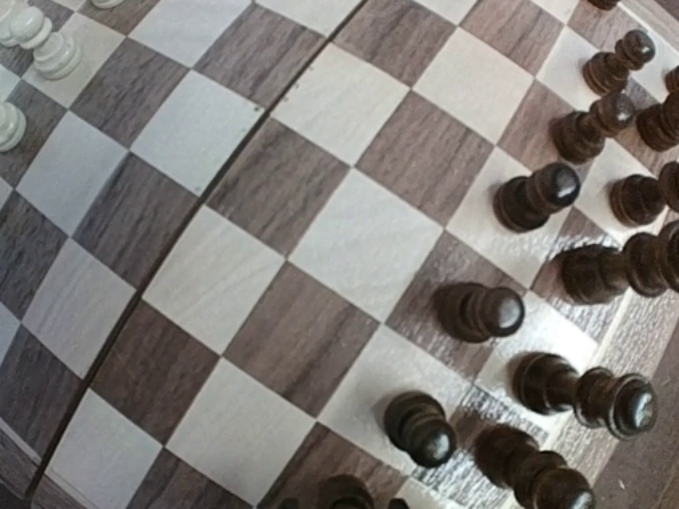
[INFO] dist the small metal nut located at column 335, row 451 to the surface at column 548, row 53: Small metal nut not visible
[INFO] viewer distance to the surface at column 340, row 189: 11.9 cm
[INFO] dark pawn in view: Yes
[INFO] the surface at column 611, row 283 distance from viewpoint: 10.0 cm
